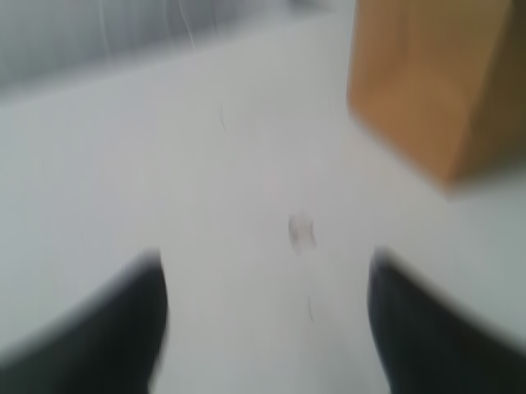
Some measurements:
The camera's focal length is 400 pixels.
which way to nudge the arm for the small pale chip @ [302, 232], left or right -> right
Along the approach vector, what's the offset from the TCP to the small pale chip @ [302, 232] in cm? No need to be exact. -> 19 cm
